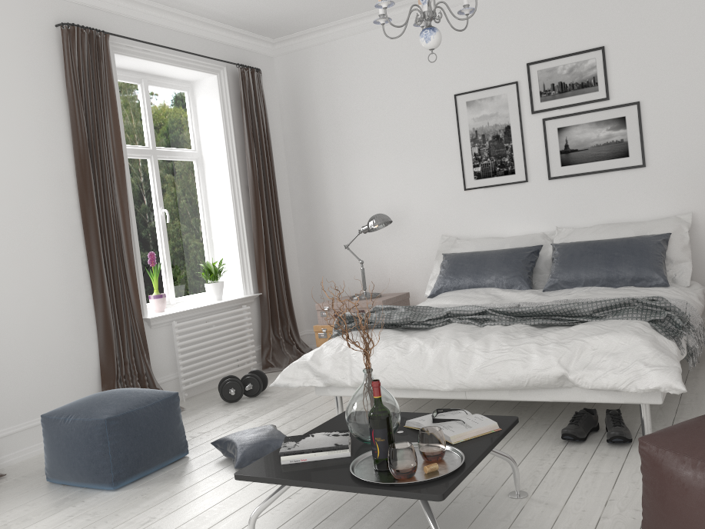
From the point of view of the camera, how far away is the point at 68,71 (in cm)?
451

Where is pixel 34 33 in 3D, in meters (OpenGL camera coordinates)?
(-2.03, 1.48, -4.38)

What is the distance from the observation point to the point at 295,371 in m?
3.91

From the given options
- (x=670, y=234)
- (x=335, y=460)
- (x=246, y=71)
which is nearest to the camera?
(x=335, y=460)

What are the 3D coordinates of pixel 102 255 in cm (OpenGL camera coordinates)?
(-168, 6, -459)

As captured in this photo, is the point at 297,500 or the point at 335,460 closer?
the point at 335,460

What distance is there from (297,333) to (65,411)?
3.08 metres

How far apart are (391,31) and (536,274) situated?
8.17 ft

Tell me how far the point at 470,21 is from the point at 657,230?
7.45 feet

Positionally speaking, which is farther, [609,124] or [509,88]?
[509,88]

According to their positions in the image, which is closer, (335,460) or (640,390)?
(335,460)

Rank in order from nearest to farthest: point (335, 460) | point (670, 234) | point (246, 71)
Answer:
point (335, 460) → point (670, 234) → point (246, 71)

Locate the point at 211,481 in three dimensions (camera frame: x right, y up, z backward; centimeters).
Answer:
(-69, -106, -333)

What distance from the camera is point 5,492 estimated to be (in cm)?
353

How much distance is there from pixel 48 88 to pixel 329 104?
2.62m

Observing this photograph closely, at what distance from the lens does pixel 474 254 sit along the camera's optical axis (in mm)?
5286

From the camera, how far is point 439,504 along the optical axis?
2738mm

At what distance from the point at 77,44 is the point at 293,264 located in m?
2.84

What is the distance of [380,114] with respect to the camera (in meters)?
6.10

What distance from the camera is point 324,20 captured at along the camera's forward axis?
608cm

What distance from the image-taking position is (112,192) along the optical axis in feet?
15.5

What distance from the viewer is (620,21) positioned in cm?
504

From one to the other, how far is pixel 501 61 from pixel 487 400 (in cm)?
284
